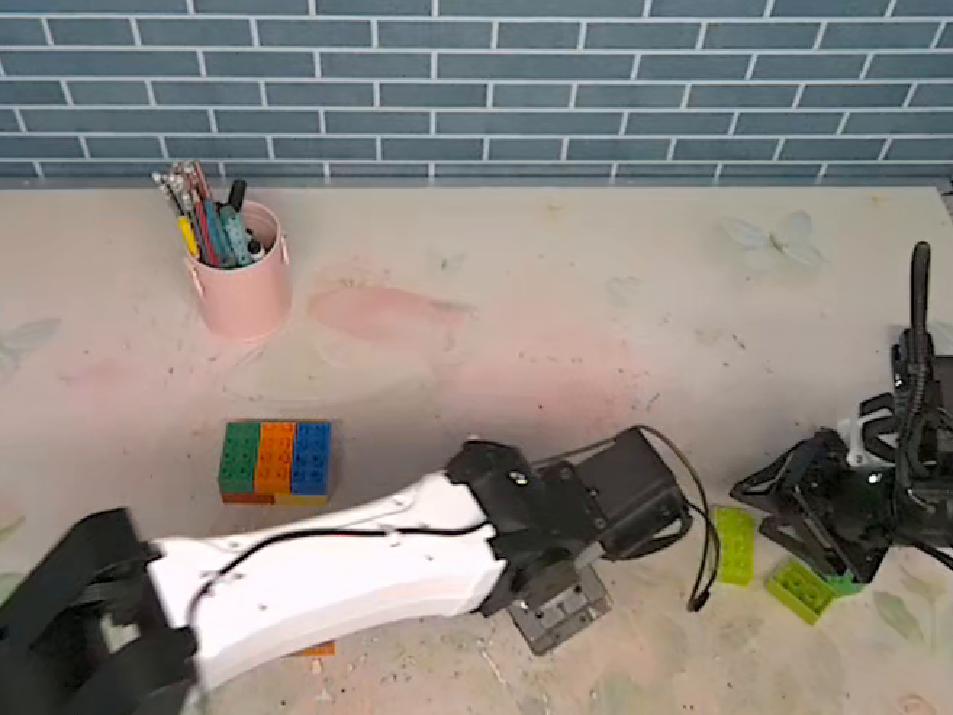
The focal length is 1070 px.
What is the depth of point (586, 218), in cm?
121.5
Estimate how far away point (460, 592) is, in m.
0.547
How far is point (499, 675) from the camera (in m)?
0.880
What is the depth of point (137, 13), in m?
1.092
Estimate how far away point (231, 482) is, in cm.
95.7
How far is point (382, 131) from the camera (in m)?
1.216
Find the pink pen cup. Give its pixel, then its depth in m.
(238, 260), 1.041 m
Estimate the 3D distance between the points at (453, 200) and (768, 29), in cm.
38.3
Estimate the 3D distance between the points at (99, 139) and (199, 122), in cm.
12.0
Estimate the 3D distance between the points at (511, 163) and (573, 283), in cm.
18.5
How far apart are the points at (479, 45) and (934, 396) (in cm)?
59.9
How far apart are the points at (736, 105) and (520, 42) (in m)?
0.264
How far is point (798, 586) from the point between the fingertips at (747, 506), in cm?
9.7
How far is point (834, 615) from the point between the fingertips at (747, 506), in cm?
13.4
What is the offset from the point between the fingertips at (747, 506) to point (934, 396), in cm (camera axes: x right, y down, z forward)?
7.2, -10.9, -17.2
